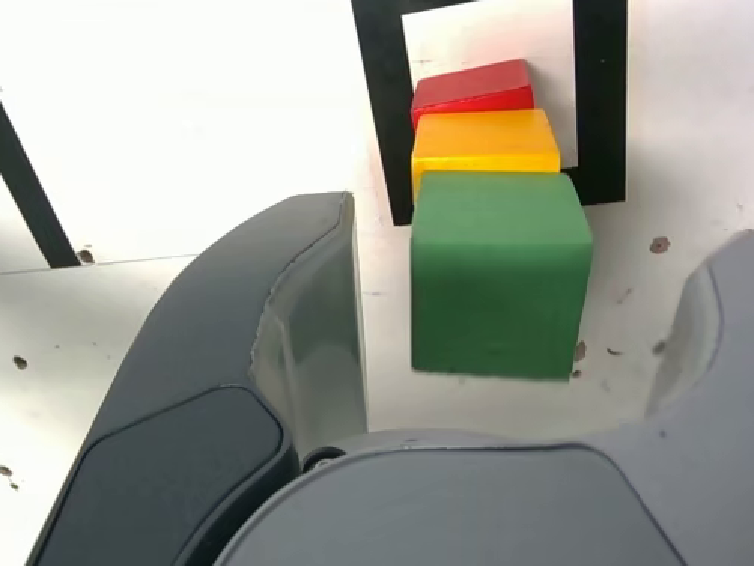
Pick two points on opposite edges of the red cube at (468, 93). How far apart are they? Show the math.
Real size ≈ 4.0 cm
Edges: (412, 103), (531, 83)
Size in the image = √((531 − 412)² + (103 − 83)²) = 121 px
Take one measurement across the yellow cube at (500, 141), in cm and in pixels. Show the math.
Real size ≈ 4.2 cm
Edges: (412, 157), (552, 132)
Size in the image = √((552 − 412)² + (157 − 132)²) = 142 px
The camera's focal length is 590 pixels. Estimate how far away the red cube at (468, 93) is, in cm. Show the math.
Depth = focal length × real size ÷ size in the image = 590 × 4.0 ÷ 121 = 19.5 cm
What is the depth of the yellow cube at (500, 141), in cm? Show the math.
Depth = focal length × real size ÷ size in the image = 590 × 4.2 ÷ 142 = 17.5 cm
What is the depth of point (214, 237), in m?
0.286
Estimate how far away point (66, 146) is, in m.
0.275
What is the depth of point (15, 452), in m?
0.404
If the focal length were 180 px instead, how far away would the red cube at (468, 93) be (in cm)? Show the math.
Depth = focal length × real size ÷ size in the image = 180 × 4.0 ÷ 121 = 6.0 cm
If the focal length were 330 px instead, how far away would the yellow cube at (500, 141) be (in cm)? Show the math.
Depth = focal length × real size ÷ size in the image = 330 × 4.2 ÷ 142 = 9.8 cm
